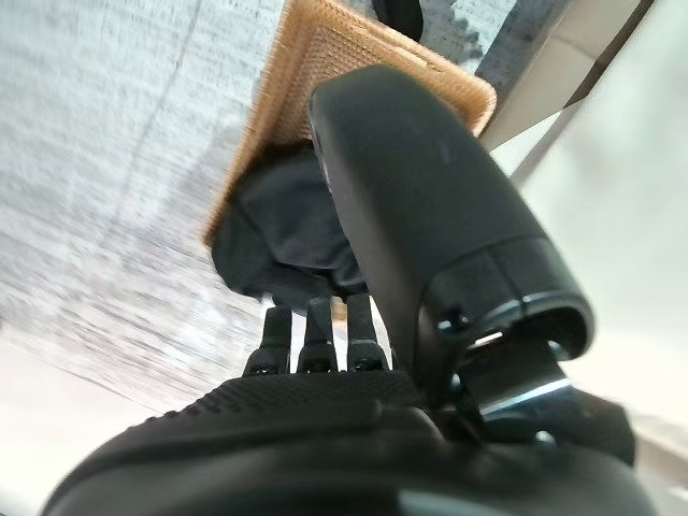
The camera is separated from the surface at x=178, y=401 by 119.1 centimetres.
